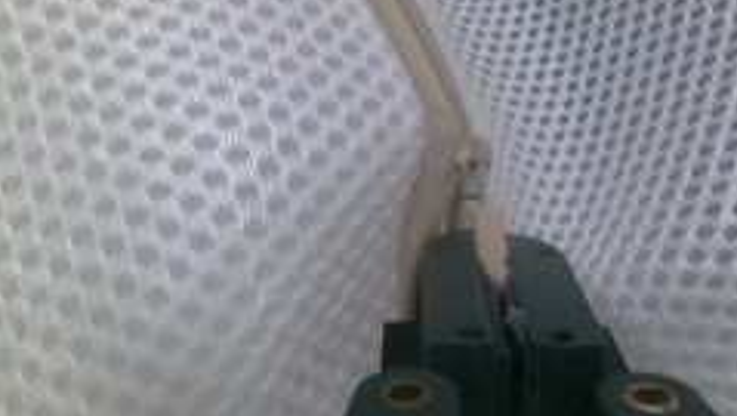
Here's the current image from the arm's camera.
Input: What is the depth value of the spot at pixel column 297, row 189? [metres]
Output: 0.093 m.
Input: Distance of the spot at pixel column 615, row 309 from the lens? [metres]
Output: 0.105 m.
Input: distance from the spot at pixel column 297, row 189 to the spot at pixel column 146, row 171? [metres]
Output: 0.019 m.
